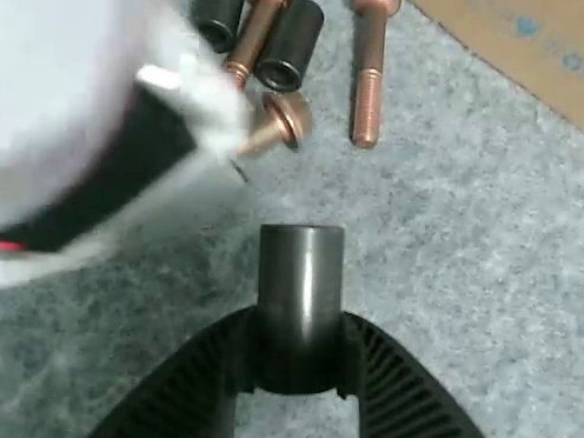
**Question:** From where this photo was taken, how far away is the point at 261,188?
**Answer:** 184 mm

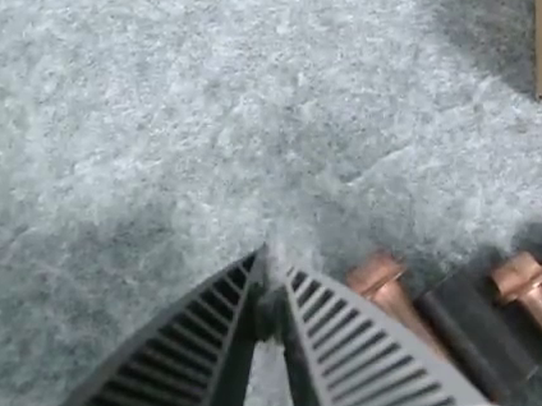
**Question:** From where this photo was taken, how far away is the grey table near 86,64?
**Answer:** 198 mm

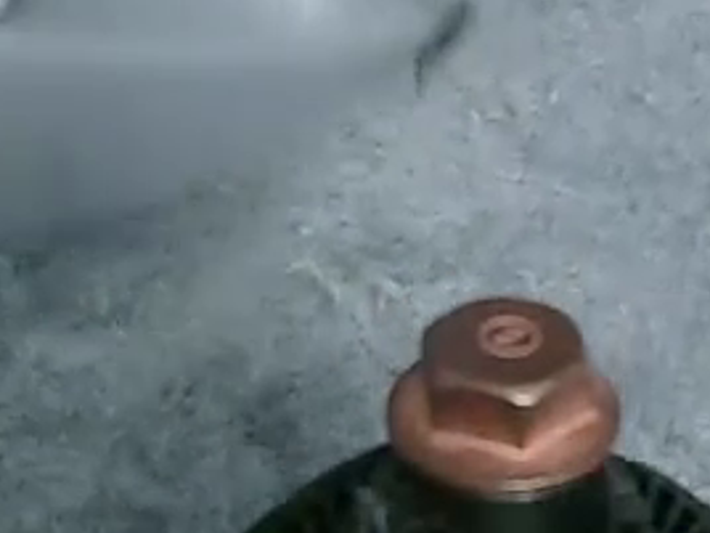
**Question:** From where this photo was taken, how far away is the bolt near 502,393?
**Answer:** 96 mm

